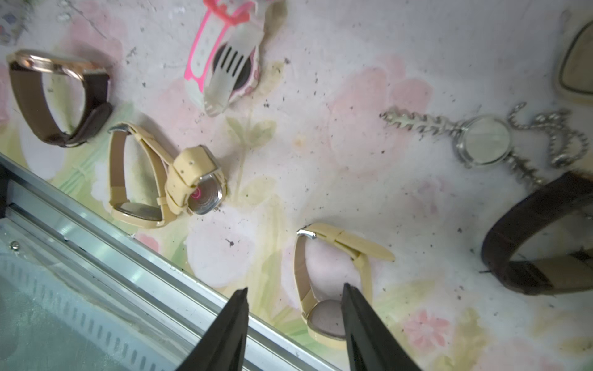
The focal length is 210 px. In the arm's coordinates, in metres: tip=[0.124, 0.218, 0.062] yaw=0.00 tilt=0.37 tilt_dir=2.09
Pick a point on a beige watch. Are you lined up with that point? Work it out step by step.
Beige watch: pixel (325, 317)
Spot straight below the gripper: (309, 245)
Offset right in the picture ≈ 0.014 m
Offset up in the picture ≈ -0.038 m
Picture right, in the arm's axes = (cos(yaw), sin(yaw)) = (cos(0.00), sin(0.00)) = (1.000, 0.000)
Picture up, in the arm's axes = (-sin(yaw), cos(yaw)) = (0.000, 1.000)
Move = offset right × picture right + offset up × picture up = 0.014 × (1.000, 0.000) + (-0.038) × (0.000, 1.000) = (0.014, -0.038) m
Target = tip + move = (0.124, 0.218) + (0.014, -0.038) = (0.138, 0.180) m
Distance to move = √(0.014² + (-0.038)²) = 0.040 m
Lined up (within 0.02 m)? 0.040 ≥ 0.02, so no
